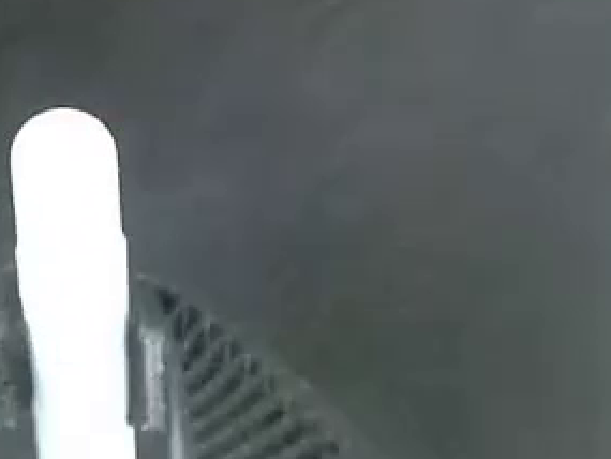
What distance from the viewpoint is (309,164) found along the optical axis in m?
0.258

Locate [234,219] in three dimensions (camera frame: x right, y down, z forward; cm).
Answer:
(-1.8, -0.2, 25.0)

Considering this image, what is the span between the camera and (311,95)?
25.7 cm

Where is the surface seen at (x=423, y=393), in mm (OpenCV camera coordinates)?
(31, 44, 277)

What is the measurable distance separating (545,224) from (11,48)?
0.158m

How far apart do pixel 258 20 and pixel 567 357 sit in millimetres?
133

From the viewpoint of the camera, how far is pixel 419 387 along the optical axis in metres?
0.276

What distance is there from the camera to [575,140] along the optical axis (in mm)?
294

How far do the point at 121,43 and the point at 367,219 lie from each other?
0.081 m

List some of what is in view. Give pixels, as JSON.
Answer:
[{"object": "white pen", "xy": [67, 215]}]

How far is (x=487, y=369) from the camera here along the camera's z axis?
28.6 cm

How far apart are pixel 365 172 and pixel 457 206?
0.098 feet

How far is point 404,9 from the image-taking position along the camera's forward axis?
267 mm

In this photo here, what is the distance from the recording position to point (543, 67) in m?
0.288

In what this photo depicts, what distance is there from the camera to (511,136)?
28.5cm
